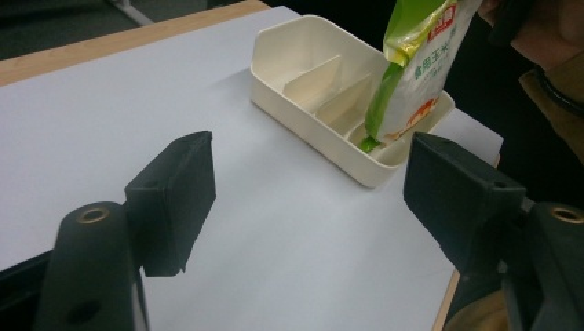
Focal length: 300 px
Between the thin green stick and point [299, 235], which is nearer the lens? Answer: No thin green stick visible
